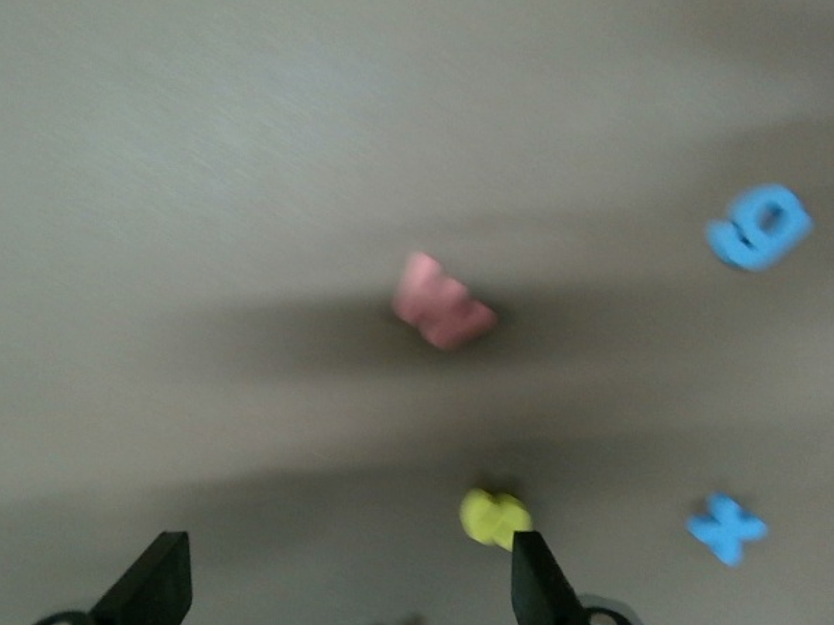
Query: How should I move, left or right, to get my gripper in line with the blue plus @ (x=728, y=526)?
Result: Going by the photo, right.
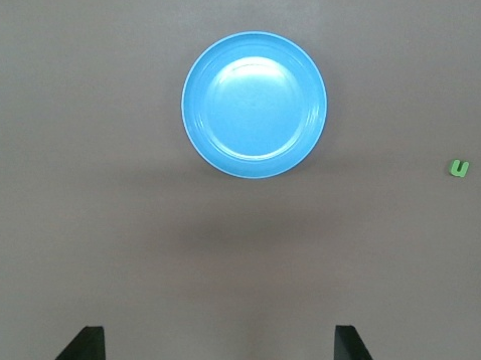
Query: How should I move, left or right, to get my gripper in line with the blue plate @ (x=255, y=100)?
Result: Going by the photo, right.
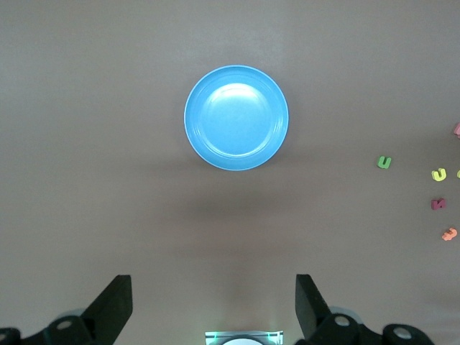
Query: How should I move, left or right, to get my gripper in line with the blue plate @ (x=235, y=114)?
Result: Going by the photo, right.
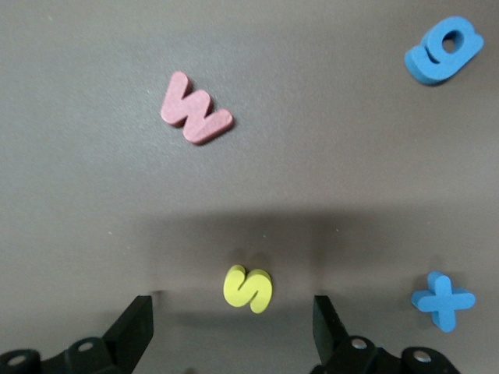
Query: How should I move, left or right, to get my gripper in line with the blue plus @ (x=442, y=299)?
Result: Going by the photo, right.
